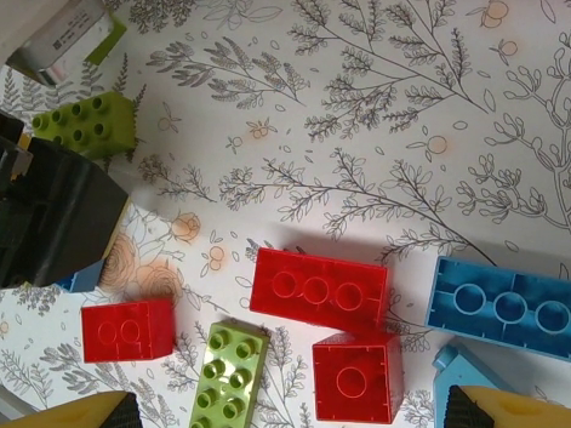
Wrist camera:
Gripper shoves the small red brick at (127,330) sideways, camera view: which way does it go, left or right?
left
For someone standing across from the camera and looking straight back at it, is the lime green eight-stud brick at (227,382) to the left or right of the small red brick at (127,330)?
left
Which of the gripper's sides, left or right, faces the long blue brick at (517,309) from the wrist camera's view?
right
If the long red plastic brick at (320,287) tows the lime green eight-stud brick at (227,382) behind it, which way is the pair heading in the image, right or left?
right
